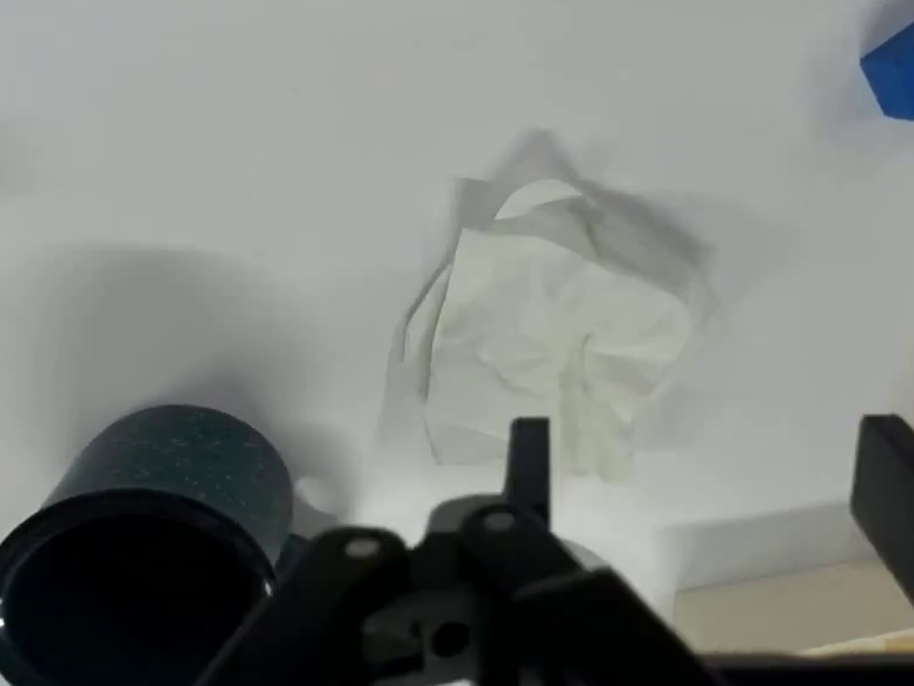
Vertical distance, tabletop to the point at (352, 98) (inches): 0.0
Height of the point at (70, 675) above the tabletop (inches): 3.3
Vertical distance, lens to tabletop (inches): 15.0
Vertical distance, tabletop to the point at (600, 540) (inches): 0.0
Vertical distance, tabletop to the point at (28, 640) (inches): 3.5
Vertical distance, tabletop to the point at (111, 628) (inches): 2.4
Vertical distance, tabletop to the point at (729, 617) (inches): 1.0
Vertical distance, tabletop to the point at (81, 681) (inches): 3.3
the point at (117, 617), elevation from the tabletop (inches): 2.3
